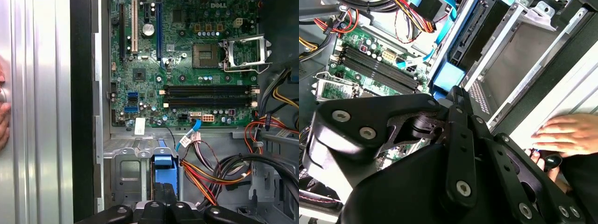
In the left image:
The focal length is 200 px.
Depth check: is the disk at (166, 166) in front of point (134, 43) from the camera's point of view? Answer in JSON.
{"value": true}
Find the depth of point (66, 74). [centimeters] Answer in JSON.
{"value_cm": 35.2}
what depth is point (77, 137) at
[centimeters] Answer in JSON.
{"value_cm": 17.8}
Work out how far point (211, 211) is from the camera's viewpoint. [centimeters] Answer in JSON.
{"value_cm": 10.3}
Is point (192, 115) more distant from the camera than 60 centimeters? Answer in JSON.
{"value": false}
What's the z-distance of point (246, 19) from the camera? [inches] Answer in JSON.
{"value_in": 13.2}
